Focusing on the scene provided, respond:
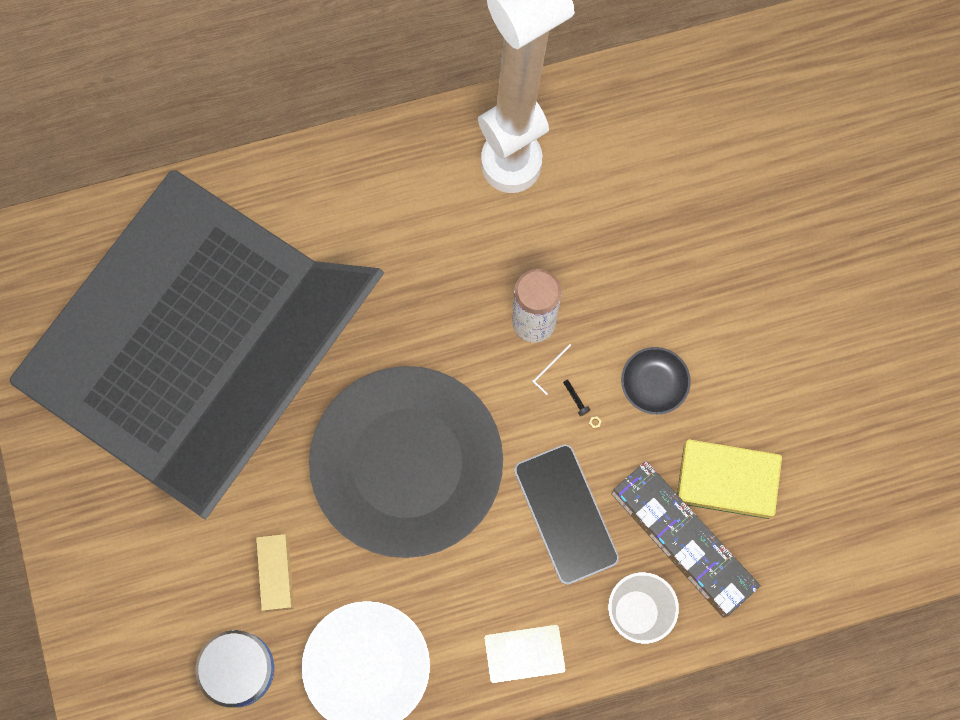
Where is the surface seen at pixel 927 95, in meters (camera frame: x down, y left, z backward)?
(-0.332, -0.562, -1.821)

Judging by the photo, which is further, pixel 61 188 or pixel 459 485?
pixel 61 188

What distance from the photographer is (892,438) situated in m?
1.717

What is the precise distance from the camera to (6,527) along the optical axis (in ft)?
8.656

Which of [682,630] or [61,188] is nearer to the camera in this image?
[682,630]

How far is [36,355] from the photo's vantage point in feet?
5.685

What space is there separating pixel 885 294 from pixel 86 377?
96.6 cm

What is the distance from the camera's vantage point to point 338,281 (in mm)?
1651

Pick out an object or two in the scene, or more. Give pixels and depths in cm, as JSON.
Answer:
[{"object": "can", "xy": [536, 305], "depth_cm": 161.8}, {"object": "phone", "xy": [566, 514], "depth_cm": 168.9}]

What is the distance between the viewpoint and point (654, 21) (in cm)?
287.4

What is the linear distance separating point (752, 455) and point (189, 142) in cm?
153.1

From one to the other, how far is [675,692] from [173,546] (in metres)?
1.182

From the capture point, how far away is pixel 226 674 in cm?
162.0

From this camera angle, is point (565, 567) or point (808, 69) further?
point (808, 69)

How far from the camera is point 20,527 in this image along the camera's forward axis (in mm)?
1696

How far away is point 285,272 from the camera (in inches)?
69.15

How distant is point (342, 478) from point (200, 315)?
0.264m

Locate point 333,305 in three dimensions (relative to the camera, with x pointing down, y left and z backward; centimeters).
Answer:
(-6.1, 16.3, -161.4)
